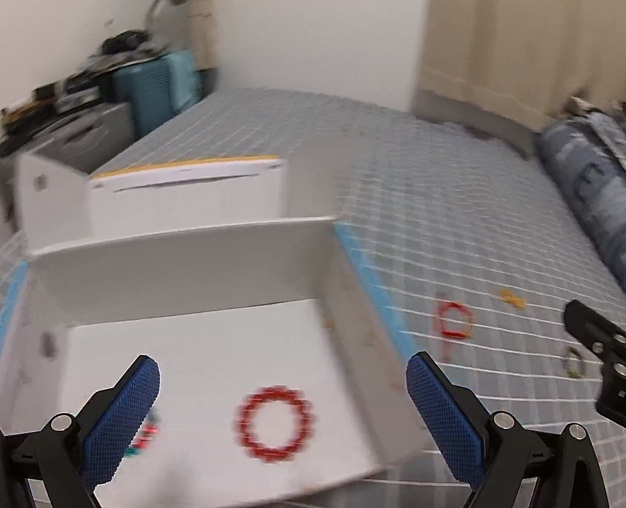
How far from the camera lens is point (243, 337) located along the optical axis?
1.069 feet

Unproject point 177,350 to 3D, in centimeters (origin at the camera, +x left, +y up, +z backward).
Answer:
(14.6, -10.5, -29.8)

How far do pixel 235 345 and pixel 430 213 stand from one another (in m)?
0.498

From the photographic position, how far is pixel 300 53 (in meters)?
1.060

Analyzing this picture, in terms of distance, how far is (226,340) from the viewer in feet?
1.050

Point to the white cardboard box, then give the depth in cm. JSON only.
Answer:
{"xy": [193, 265], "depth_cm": 29.6}

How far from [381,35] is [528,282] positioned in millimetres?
1015

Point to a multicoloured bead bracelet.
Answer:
(144, 433)

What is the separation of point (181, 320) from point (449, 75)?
115.8 centimetres

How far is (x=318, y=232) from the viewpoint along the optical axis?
12.47 inches

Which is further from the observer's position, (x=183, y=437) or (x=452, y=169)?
(x=452, y=169)

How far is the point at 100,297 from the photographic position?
10.94 inches

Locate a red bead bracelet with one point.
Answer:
(275, 429)

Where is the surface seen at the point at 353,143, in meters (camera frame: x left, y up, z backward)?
(-0.129, 0.344, -0.907)

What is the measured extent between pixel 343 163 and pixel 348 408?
634mm

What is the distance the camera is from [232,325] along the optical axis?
0.336m

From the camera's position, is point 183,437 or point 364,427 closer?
point 183,437

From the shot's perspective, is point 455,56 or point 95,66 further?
point 455,56

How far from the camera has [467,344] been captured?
1.163 feet

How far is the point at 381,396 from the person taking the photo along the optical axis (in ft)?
0.798

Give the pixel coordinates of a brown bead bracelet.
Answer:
(574, 362)
